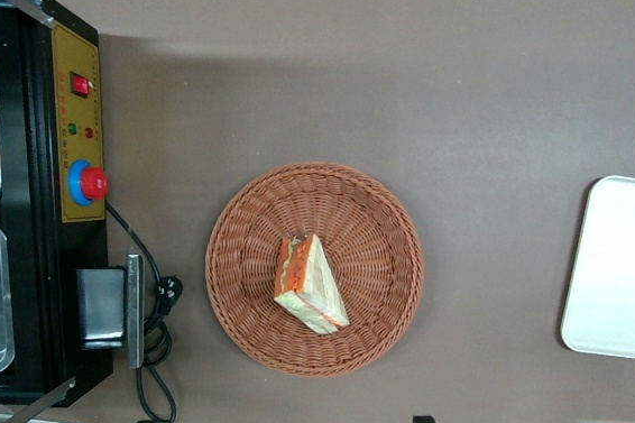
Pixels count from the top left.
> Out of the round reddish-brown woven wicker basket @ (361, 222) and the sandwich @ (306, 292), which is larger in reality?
the round reddish-brown woven wicker basket
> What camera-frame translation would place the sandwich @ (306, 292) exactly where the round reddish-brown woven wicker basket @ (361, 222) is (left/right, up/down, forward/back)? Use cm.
6.6 centimeters right; 8.9 centimeters up; 10.9 centimeters forward
